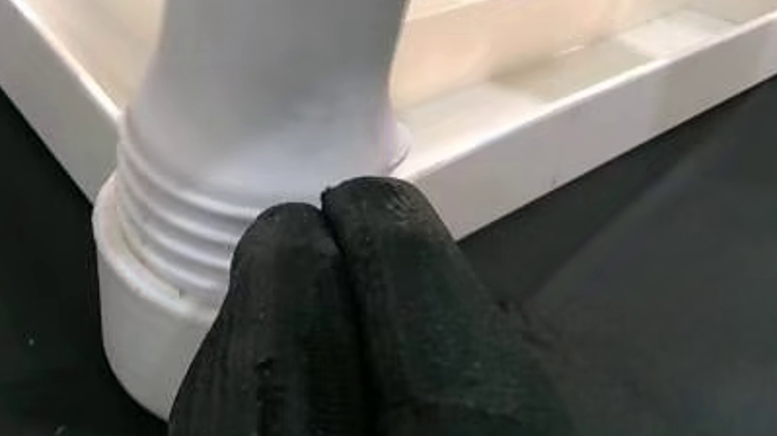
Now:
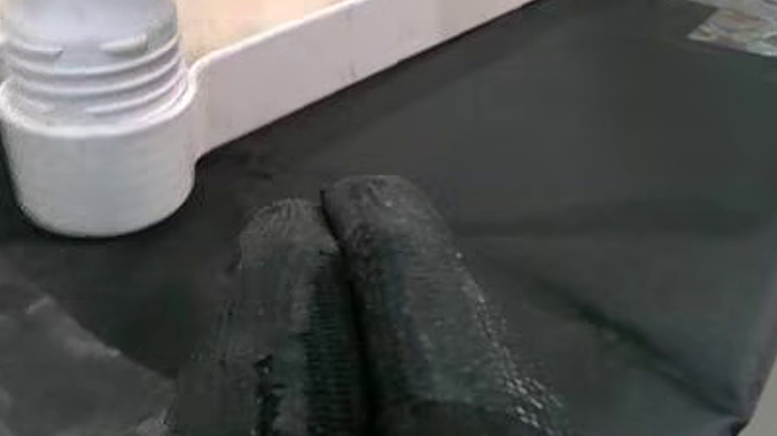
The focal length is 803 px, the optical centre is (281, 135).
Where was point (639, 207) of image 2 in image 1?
out of view
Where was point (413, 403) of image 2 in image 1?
on the gripper
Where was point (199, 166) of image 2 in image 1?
hidden
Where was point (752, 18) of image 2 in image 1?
out of view
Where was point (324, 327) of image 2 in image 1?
on the gripper
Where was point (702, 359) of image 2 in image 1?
out of view
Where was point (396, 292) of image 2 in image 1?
on the gripper
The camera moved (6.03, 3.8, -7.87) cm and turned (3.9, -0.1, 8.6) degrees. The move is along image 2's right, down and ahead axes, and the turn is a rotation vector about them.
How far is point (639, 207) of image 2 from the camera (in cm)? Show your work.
In image 1: out of view, so can't triangulate
Depth ≈ 26.3 cm
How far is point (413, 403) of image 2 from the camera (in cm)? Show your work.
In image 1: it moves with the camera, so can't triangulate
Depth ≈ 6.1 cm
